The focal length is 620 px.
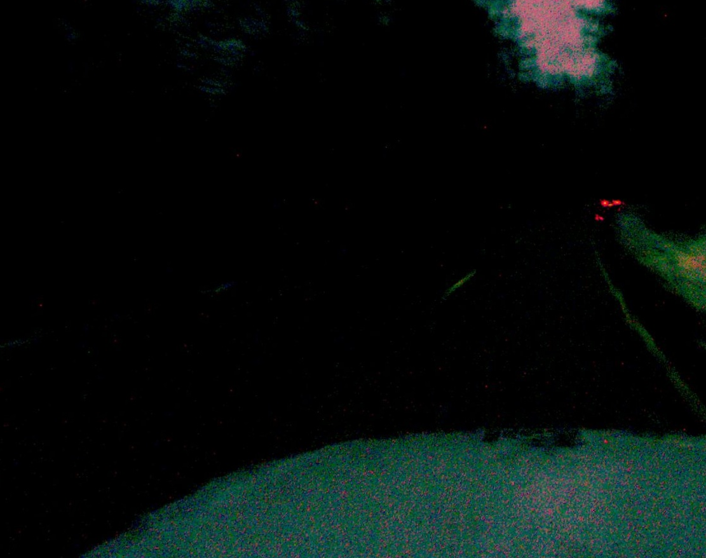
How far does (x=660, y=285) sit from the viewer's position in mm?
9337

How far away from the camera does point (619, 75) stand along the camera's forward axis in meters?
25.0

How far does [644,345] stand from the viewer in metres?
6.38

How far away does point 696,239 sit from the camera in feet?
47.5

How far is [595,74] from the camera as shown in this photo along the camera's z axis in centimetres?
3512

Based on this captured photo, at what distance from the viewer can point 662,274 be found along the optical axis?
10108 millimetres

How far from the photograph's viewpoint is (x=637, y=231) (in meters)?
24.4
